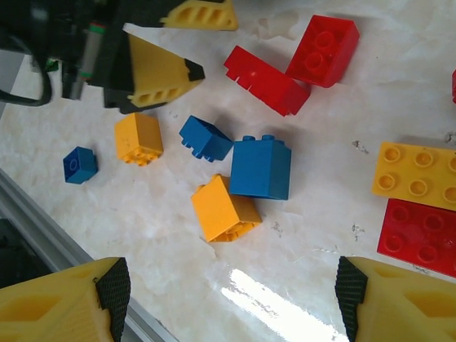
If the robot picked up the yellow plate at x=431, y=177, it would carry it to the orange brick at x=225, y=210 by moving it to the left in the frame.
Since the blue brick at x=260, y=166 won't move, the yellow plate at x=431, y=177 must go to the left in the image to meet it.
